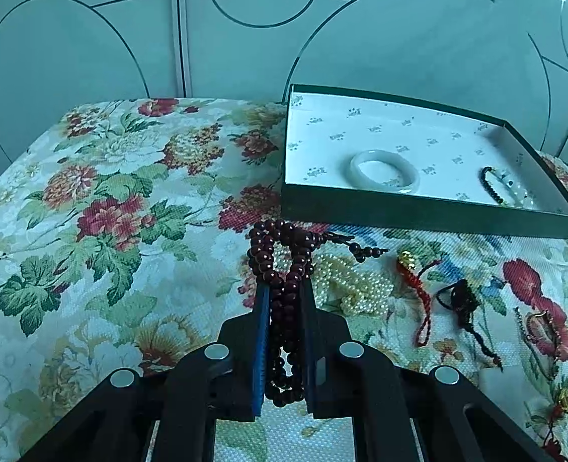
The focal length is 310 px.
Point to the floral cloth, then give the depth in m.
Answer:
(104, 230), 0.220 m

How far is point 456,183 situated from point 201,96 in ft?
1.255

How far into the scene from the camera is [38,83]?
1.334ft

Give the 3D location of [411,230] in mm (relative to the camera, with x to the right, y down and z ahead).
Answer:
(105, 1, 239)

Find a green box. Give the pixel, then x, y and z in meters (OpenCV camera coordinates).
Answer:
(426, 216), at (0.113, -0.010, 0.226)

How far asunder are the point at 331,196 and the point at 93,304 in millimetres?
183

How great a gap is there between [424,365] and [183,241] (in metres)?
0.184

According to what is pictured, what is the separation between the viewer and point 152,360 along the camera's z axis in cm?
15.6

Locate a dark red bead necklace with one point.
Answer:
[280, 250]

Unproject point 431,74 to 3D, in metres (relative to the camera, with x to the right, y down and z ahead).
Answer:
(0.221, -0.230, 0.378)

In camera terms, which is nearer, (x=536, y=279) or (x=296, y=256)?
(x=296, y=256)

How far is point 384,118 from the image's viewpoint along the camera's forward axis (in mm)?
378

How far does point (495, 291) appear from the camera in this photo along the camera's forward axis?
0.198m

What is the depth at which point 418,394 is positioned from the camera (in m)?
0.068

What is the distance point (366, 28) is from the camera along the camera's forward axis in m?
0.346

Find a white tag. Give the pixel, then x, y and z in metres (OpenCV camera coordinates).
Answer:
(494, 379), at (0.132, 0.096, 0.145)

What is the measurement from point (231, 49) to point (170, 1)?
12.2cm

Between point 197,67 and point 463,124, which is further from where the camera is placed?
point 197,67

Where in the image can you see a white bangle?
[384, 171]

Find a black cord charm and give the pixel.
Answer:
[462, 303]

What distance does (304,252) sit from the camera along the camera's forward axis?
132 mm

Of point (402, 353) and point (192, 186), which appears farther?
point (192, 186)

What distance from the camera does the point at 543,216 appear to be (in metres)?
0.216
